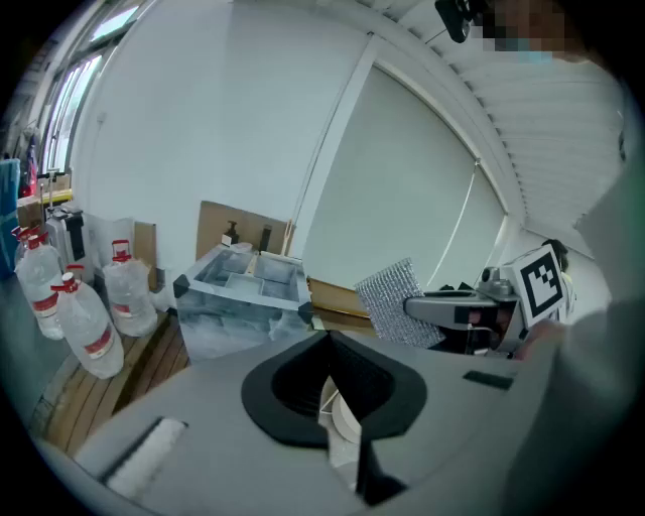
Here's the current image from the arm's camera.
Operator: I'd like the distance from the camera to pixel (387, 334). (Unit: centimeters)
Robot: about 19.1 centimeters
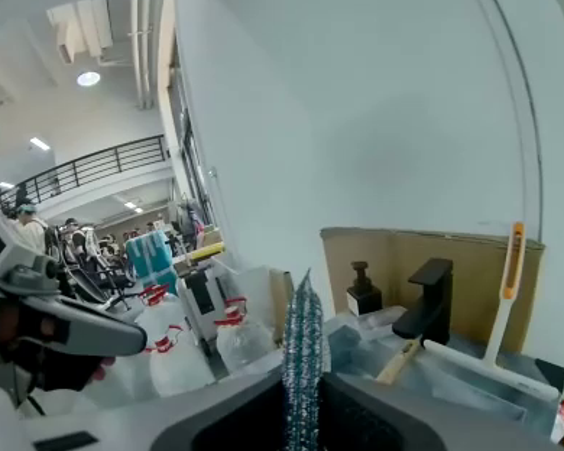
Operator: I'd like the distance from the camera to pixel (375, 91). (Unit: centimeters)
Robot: about 46.5 centimeters
